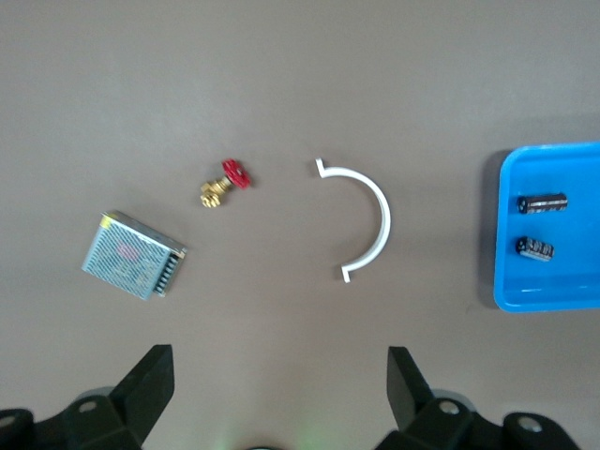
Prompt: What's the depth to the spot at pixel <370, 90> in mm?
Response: ~541 mm

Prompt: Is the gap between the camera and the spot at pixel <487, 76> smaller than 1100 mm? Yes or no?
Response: Yes

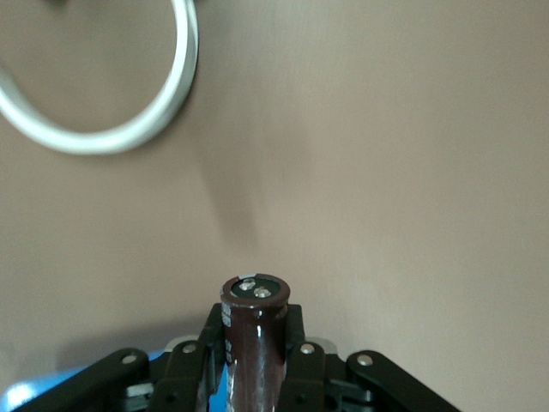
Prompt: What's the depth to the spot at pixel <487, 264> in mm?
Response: ~262 mm

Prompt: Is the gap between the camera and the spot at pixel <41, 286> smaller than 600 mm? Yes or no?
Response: Yes

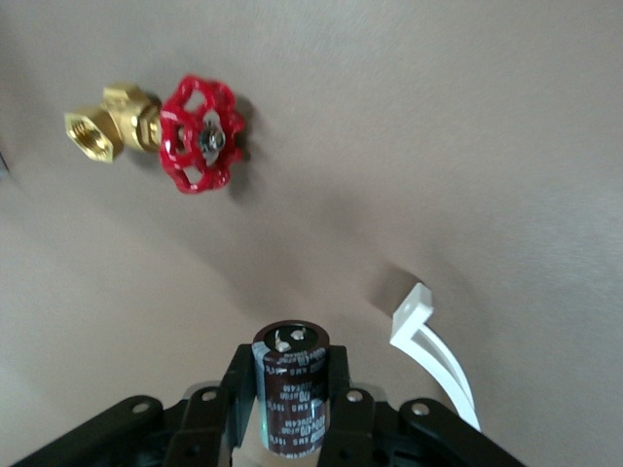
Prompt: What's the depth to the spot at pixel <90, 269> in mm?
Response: ~236 mm

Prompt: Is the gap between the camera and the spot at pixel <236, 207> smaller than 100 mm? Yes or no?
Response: No

